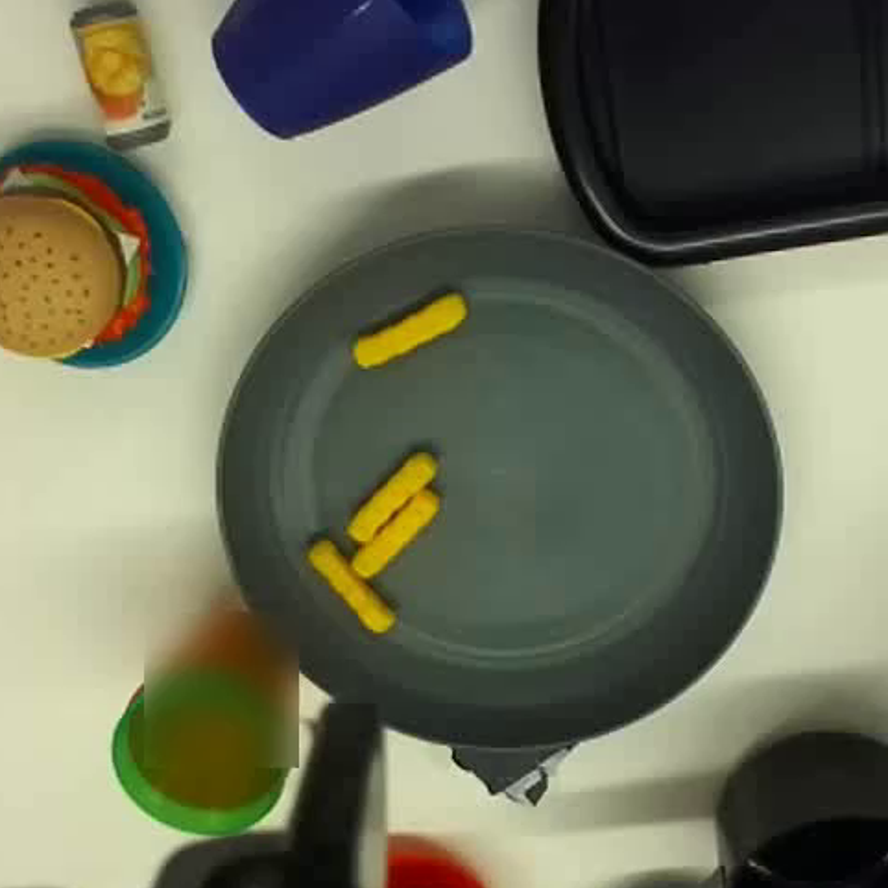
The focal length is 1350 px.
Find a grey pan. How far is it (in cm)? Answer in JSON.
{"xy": [571, 591], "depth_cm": 65.1}
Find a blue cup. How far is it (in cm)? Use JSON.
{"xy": [340, 32], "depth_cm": 48.9}
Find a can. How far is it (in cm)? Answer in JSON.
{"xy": [111, 37], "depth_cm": 54.0}
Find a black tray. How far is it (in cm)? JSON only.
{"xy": [840, 69], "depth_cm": 54.6}
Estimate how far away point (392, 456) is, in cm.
62.9
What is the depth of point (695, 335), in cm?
57.5
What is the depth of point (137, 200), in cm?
58.0
